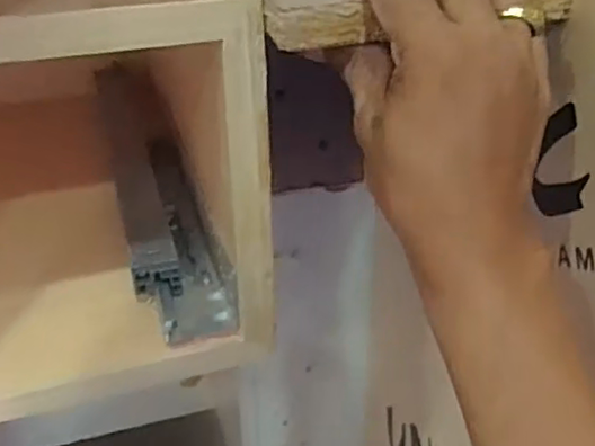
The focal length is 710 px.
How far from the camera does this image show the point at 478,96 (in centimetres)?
27.6

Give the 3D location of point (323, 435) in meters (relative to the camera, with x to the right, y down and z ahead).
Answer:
(0.031, 0.247, 0.825)

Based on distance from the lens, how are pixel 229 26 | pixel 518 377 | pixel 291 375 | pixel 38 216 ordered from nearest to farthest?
pixel 518 377 < pixel 229 26 < pixel 38 216 < pixel 291 375

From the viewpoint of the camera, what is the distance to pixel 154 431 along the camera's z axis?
41.27 inches

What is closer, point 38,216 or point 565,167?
point 565,167

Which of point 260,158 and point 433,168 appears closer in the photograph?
point 433,168

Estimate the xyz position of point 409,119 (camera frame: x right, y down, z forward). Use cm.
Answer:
(4.5, -4.1, 28.3)

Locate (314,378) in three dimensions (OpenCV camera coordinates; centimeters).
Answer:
(1.9, 16.8, 76.6)

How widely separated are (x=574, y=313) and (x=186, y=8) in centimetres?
25.0

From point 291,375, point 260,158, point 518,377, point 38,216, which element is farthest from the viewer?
point 291,375

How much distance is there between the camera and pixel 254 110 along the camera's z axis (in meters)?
0.35

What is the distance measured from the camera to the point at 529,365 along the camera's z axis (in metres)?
0.28

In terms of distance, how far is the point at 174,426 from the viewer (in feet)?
3.43

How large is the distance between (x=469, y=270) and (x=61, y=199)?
1.102 feet

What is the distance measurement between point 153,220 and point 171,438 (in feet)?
2.15

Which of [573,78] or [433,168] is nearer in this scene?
[433,168]

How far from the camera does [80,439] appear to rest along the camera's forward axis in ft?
3.30

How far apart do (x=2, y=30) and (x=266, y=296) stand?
0.634 ft

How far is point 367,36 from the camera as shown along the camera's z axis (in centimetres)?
31.5

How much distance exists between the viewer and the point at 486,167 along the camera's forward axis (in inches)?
11.23

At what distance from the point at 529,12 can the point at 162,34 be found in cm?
16.1

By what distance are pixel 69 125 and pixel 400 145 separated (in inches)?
20.59

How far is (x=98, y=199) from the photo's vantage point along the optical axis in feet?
1.73
